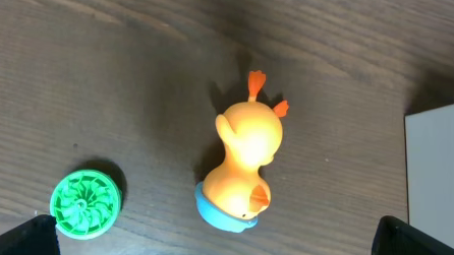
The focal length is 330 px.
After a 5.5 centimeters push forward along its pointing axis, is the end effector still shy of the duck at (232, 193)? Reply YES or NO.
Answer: YES
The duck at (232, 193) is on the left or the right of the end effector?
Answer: right
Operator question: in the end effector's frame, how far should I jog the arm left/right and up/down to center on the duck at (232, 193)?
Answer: right 1.6 centimeters, down 8.2 centimeters
